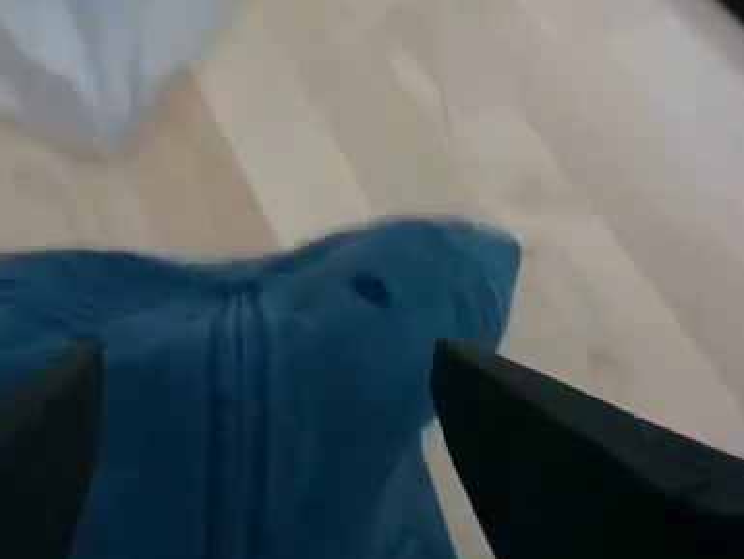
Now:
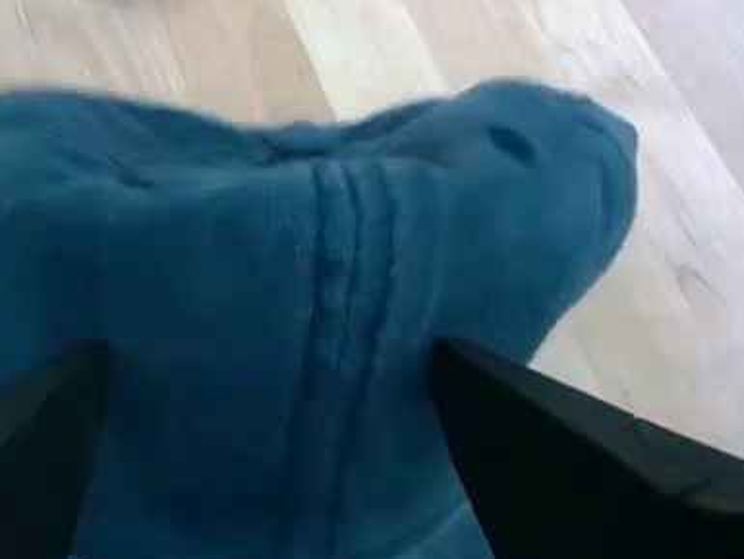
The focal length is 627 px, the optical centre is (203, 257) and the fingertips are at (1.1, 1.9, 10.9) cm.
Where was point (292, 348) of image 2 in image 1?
[198, 469]
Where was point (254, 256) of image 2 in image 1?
[164, 398]
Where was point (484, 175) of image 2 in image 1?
[343, 320]
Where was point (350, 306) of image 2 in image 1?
[240, 433]
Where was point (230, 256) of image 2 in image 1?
[147, 399]
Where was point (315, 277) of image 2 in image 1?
[211, 413]
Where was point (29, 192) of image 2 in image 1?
[4, 352]
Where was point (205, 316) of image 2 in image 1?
[136, 443]
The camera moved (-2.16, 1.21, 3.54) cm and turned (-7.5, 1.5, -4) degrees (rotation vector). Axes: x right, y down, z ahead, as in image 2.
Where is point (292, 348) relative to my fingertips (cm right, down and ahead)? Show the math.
In image 1: (198, 469)
Lens distortion: small
With the camera's turn undone = (198, 469) rotated by (7.5, -1.5, 4) degrees = (171, 380)
Shift in x = 171 - 292 = -121 px
Pixels from centre = 171 - 203 = -32 px
Depth = (focal length · move right - pixels from centre · move ahead) / shift = (627 · (-2.16) - (-32) · 3.54) / (-121) = (-1354.32 - (-113.28)) / (-121) = -1241.04 / (-121) = 10.3 cm
Right of the camera = (x - centre x) · depth / focal length = (292 - 203) · 10.3 / 627 = 1.5 cm
Down from the camera = (y - centre y) · depth / focal length = (348 - 257) · 10.3 / 627 = 1.5 cm
From the fingertips = (right, down, depth) - fingertips = (1.5, 1.5, 10.3) - (1.1, 1.9, 10.9) = (0.4, -0.4, -0.6) cm
Between the fingers? yes
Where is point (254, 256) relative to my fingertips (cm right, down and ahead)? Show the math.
In image 1: (164, 398)
Lens distortion: small
With the camera's turn undone = (164, 398) rotated by (7.5, -1.5, 4) degrees = (142, 310)
Shift in x = 142 - 254 = -112 px
Pixels from centre = 142 - 203 = -61 px
Depth = (focal length · move right - pixels from centre · move ahead) / shift = (627 · (-2.16) - (-61) · 3.54) / (-112) = (-1354.32 - (-215.94)) / (-112) = -1138.38 / (-112) = 10.2 cm
Right of the camera = (x - centre x) · depth / focal length = (254 - 203) · 10.2 / 627 = 0.8 cm
Down from the camera = (y - centre y) · depth / focal length = (256 - 257) · 10.2 / 627 = 0.0 cm
From the fingertips = (right, down, depth) - fingertips = (0.8, 0.0, 10.2) - (1.1, 1.9, 10.9) = (-0.3, -1.9, -0.7) cm
Between the fingers? no
